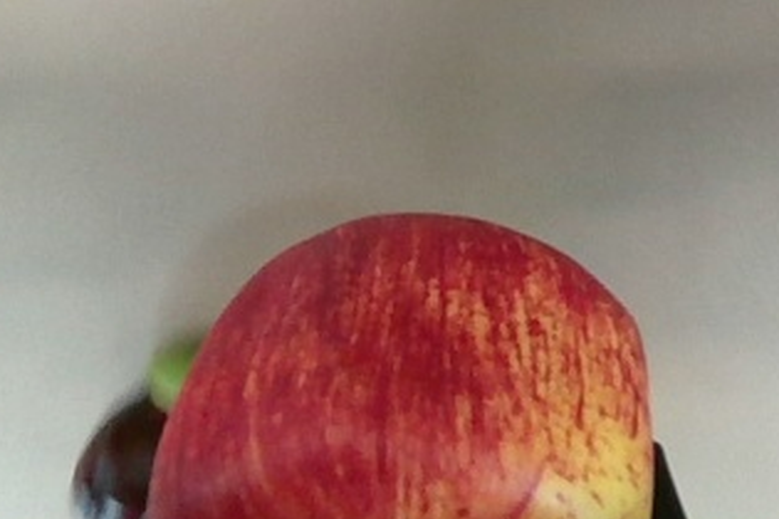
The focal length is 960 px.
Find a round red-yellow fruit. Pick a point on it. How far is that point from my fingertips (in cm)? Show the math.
Where the fingertips would meet: at (427, 489), depth: about 16.4 cm
Round red-yellow fruit: at (406, 475), depth: about 10.5 cm
Ahead = object depth - fingertip depth = 10.5 - 16.4 = -5.9 cm
Right of the fingertips: about 0.1 cm
Down from the fingertips: about -2.4 cm
Total distance = sqrt(ahead^2 + right^2 + down^2) = sqrt((-5.9)^2 + 0.1^2 + (-2.4)^2) = 6.4 cm
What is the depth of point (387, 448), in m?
0.106
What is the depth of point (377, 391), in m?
0.110
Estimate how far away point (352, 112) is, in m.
0.240
